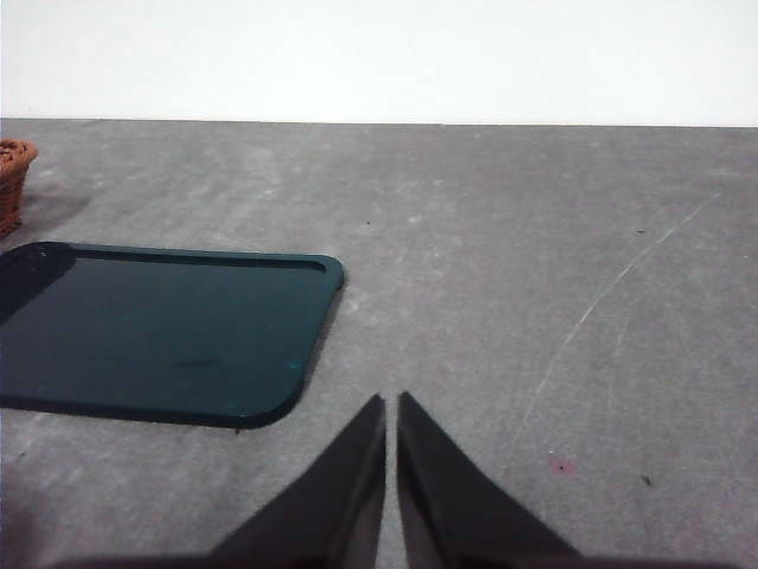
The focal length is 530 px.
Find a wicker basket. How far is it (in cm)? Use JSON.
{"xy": [17, 153], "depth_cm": 44.9}
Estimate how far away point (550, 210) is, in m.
0.474
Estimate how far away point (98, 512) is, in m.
0.235
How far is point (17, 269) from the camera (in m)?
0.404
